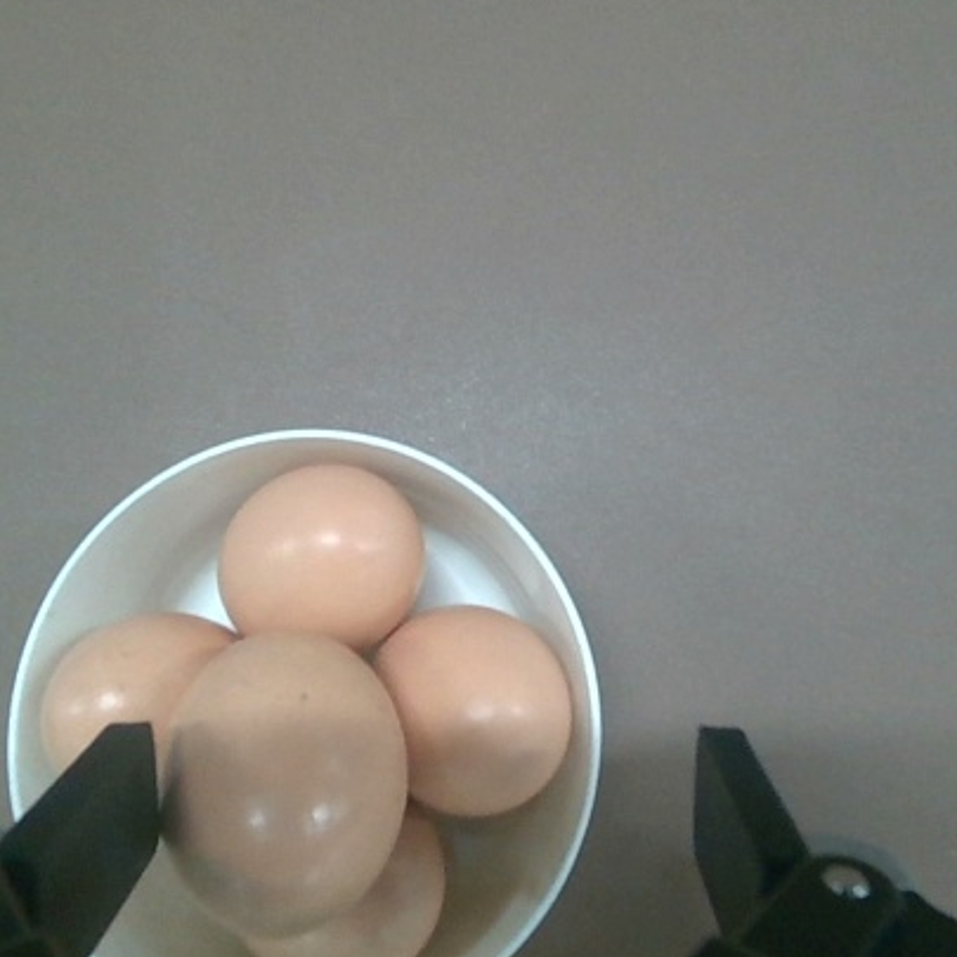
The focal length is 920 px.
If air were blown at the bowl seen at column 147, row 558 from the outside inward toward the photo's middle, which way would the bowl seen at column 147, row 558 be pushed, left or right? Right.
If a tool must reach the orange-brown egg seen at column 478, row 688 from the side facing the top egg seen at column 320, row 554, is that right or left, from the camera's view? Left.
